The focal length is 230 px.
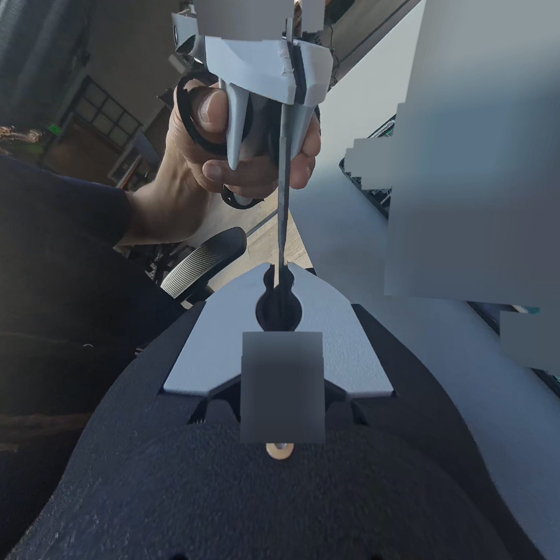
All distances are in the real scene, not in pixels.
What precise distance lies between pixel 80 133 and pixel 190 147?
6.62 m

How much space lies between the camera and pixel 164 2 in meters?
3.97

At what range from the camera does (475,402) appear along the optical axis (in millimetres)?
121

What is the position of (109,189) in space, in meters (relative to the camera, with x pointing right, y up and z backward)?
(-0.242, 0.129, -0.333)

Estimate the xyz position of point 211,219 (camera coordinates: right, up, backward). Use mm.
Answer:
(-813, 719, -2791)

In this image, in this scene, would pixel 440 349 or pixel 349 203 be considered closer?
pixel 440 349

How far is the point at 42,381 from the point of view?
172 mm

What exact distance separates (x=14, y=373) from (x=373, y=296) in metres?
0.26

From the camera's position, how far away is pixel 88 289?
0.757ft

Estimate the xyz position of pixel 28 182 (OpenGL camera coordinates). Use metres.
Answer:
(-0.265, 0.102, -0.247)

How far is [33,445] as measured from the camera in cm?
15.6

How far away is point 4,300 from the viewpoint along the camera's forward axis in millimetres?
178

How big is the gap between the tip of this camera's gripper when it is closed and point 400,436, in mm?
104

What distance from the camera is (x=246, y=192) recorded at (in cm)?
20.0

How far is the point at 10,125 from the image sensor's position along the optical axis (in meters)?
3.81

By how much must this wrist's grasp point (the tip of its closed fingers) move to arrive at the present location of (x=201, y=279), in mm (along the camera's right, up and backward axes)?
(-132, -8, -249)

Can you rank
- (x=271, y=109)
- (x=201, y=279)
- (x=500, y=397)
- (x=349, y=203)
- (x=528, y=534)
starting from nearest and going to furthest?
(x=528, y=534), (x=500, y=397), (x=271, y=109), (x=349, y=203), (x=201, y=279)

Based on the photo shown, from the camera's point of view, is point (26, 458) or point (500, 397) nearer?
point (500, 397)

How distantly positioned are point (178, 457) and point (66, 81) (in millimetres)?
6734

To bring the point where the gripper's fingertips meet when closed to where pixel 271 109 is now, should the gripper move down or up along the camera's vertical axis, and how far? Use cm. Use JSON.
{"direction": "up", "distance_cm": 11.0}

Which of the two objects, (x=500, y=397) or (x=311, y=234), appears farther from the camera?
(x=311, y=234)

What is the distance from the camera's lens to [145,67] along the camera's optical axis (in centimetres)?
446.8

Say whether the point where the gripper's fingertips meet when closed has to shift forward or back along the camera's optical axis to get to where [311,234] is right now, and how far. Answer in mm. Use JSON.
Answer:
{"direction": "forward", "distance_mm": 125}

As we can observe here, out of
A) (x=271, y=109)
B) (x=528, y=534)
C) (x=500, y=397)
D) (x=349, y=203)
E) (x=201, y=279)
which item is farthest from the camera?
(x=201, y=279)

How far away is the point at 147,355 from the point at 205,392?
24 millimetres

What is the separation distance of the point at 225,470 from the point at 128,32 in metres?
6.55

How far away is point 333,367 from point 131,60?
656.5 centimetres
